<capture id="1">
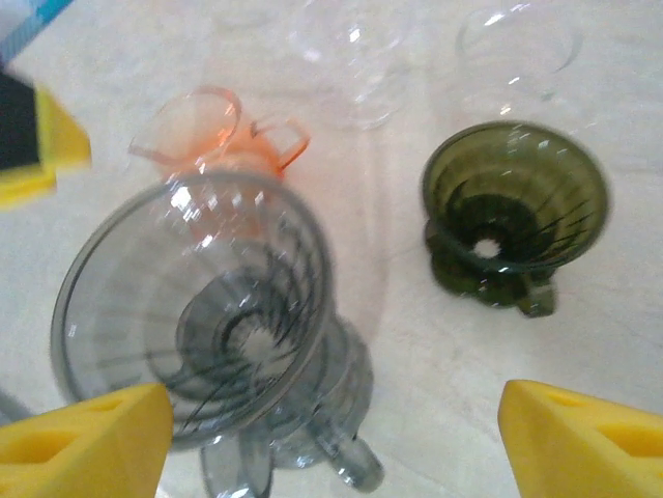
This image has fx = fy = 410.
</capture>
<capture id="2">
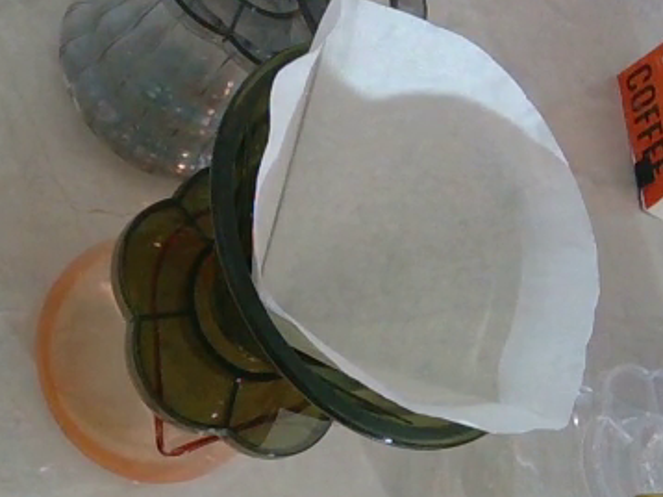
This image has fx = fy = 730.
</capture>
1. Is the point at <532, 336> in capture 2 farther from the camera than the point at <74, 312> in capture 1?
yep
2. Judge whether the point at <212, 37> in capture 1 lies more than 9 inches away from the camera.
yep
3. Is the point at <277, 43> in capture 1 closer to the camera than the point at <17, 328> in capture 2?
nope
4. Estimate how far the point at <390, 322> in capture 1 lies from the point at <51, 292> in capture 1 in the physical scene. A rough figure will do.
approximately 12 inches
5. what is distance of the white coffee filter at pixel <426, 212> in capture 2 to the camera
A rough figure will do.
approximately 8 inches
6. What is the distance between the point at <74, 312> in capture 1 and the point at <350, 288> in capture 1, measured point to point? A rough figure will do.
approximately 8 inches
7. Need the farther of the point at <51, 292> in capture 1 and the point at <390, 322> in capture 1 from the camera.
the point at <51, 292> in capture 1
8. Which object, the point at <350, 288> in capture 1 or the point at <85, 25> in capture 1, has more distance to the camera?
the point at <85, 25> in capture 1
